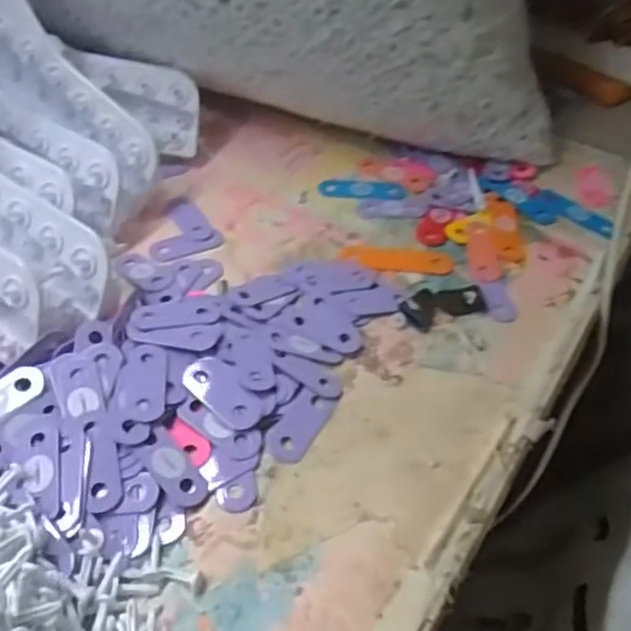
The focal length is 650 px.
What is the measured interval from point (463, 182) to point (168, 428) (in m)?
0.352

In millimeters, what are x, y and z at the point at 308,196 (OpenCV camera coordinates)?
(-6, -103, 566)

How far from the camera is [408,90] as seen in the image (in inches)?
21.09

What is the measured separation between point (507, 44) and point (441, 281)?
22.1 centimetres

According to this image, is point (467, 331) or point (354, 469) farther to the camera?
point (467, 331)

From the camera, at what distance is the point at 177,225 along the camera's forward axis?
0.527 m

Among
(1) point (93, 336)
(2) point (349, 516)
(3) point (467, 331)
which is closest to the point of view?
(2) point (349, 516)

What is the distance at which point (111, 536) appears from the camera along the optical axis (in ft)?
1.128

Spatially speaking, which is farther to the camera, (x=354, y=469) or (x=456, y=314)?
(x=456, y=314)

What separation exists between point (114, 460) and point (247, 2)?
343 mm

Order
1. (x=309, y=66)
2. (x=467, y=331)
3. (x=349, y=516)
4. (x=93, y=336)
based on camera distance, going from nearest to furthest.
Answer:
(x=349, y=516), (x=93, y=336), (x=467, y=331), (x=309, y=66)

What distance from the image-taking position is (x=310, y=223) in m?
0.543

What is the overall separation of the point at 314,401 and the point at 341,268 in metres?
0.122

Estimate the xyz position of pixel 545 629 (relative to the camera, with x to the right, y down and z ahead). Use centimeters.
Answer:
(21.7, 29.8, 61.9)

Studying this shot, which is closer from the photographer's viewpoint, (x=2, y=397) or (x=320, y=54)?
(x=2, y=397)

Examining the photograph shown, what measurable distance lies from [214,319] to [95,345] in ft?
0.259

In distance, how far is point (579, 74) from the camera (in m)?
0.728

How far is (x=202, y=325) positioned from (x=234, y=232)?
0.389ft

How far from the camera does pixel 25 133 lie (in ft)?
1.611

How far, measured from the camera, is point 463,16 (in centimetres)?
51.0

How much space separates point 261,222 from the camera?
0.541m

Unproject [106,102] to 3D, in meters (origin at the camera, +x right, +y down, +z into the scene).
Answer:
(-0.159, -0.162, 0.499)

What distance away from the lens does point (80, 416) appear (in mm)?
374
